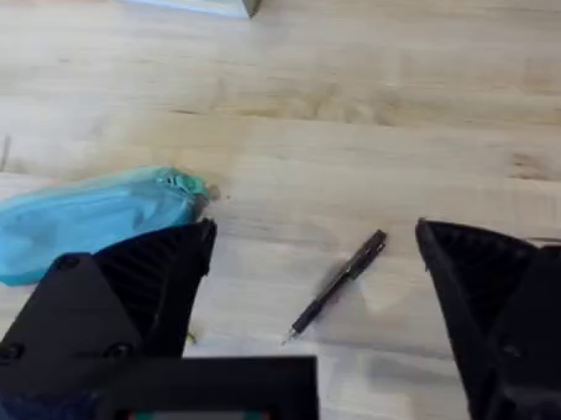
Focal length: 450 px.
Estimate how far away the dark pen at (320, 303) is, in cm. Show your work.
Physical span ~ 14.8 cm
Opposite edges: (283, 343), (385, 234)
Apparent span = sqrt((385 - 283)**2 + (343 - 234)**2) = 149 px
Depth = focal length * physical span / apparent span = 450 * 14.8 / 149 = 44.7 cm
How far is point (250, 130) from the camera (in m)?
0.50
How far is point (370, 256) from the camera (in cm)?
44.7
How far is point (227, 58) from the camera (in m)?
0.53
